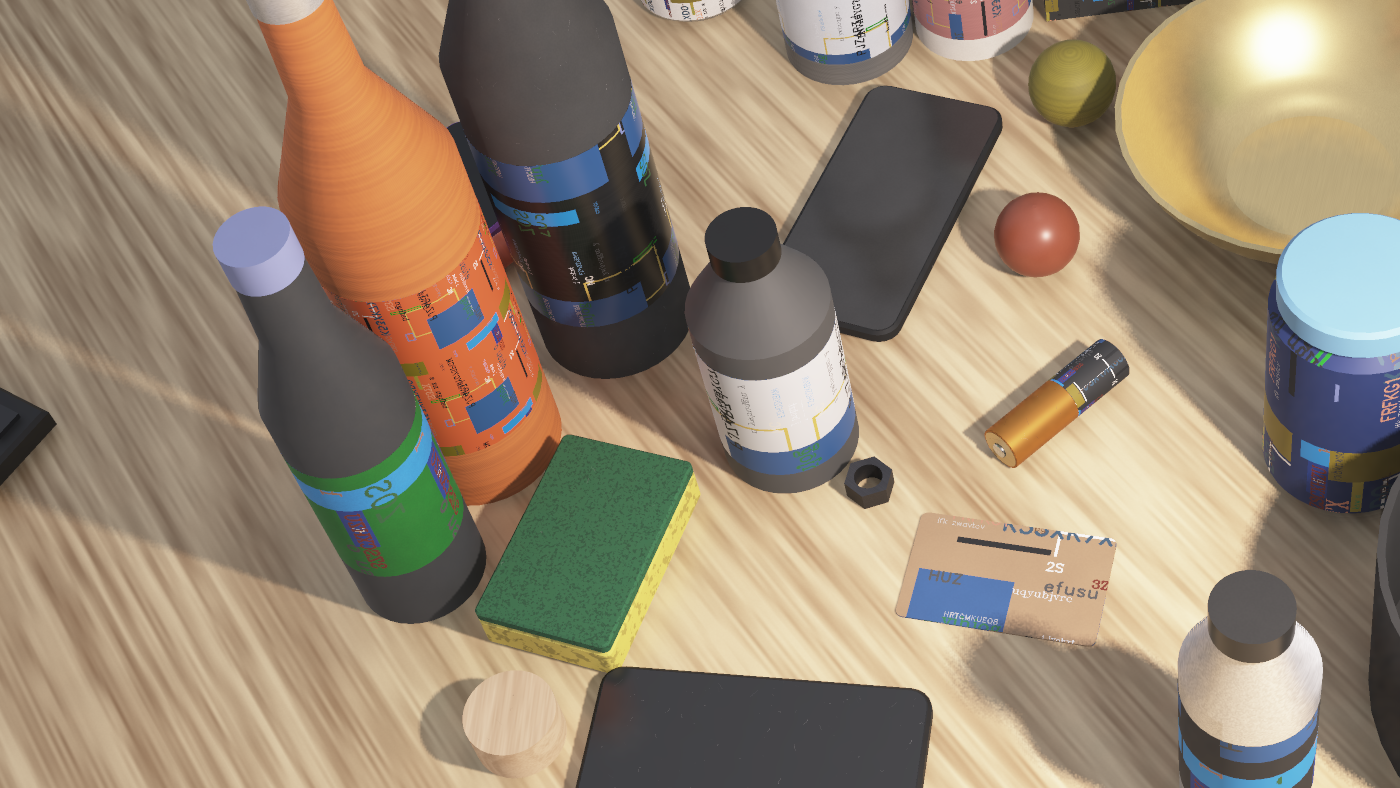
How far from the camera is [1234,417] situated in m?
0.969

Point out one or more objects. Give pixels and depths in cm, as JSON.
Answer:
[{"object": "card", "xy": [1007, 579], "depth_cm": 93.9}, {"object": "phone", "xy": [892, 202], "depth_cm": 107.0}]

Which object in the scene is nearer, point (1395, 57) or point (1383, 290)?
point (1383, 290)

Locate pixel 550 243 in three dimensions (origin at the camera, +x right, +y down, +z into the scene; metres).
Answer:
(-0.066, -0.067, 0.969)

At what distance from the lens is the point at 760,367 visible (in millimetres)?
914

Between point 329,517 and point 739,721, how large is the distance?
0.192 meters

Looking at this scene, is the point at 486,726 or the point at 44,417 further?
the point at 44,417

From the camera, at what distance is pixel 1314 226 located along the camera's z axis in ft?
2.851

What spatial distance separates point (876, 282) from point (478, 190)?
0.221 metres

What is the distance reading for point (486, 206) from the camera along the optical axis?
3.667 feet

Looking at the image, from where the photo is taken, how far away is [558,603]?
944 millimetres

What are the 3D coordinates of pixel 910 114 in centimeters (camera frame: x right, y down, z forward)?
(10.6, -14.1, 110.3)

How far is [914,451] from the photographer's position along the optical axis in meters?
0.989

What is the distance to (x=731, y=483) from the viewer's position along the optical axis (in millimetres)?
996

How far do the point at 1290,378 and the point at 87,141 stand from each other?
68.2 cm

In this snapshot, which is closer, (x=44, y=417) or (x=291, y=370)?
(x=291, y=370)

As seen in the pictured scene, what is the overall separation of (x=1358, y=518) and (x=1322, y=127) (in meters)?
0.223

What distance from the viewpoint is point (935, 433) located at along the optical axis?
39.09 inches
